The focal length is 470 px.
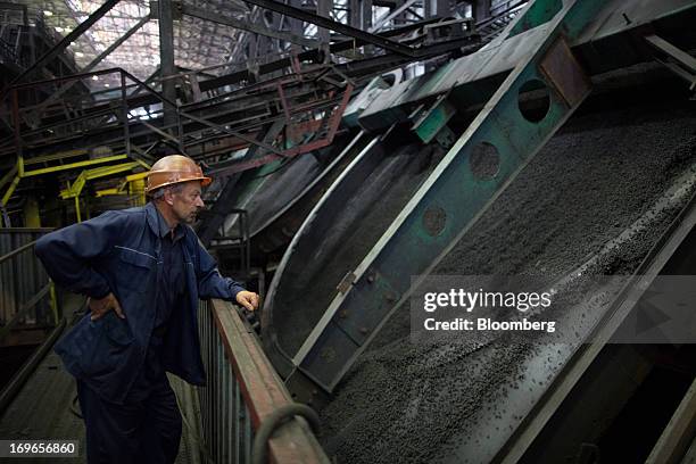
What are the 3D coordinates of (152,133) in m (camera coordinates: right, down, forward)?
(-2.41, -1.22, 5.84)

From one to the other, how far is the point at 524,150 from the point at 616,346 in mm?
1323

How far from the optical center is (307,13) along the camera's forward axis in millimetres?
4762

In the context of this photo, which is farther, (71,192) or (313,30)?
(313,30)

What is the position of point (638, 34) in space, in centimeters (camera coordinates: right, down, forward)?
(169, -115, 275)

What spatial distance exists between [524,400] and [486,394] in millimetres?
225

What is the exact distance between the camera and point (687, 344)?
6.81 feet

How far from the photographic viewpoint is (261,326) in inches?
171

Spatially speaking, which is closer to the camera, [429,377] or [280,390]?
[280,390]

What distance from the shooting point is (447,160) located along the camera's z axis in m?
2.80

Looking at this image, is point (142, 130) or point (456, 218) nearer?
point (456, 218)

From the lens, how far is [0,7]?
11609mm

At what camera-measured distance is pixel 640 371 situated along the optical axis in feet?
6.86

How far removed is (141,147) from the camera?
5.94m

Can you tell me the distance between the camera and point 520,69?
287 cm

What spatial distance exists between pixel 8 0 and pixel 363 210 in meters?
14.6

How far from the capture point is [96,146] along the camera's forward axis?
18.5ft

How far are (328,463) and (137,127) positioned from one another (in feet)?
18.7

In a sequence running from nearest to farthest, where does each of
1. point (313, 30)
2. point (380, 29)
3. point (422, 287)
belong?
1. point (422, 287)
2. point (380, 29)
3. point (313, 30)

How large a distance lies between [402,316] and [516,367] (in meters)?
1.12

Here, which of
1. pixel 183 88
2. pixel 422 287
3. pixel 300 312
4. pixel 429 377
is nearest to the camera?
pixel 429 377

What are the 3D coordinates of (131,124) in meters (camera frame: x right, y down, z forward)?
(-2.60, -1.29, 5.66)

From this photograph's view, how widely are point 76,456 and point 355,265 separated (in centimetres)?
259
